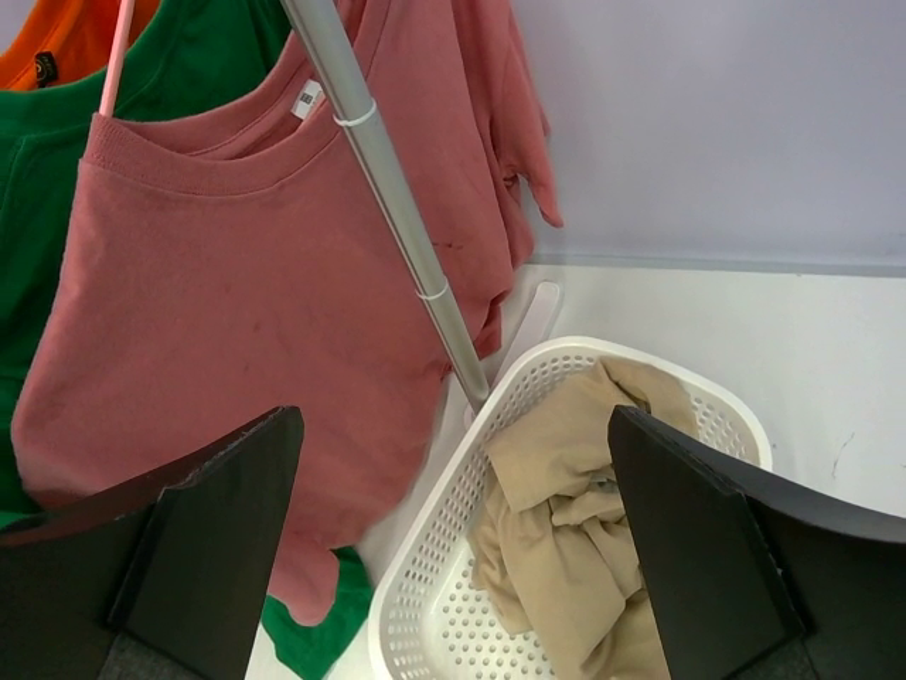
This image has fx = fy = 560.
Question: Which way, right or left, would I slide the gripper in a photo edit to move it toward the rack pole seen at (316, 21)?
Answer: left

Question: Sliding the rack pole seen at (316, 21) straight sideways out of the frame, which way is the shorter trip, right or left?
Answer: left

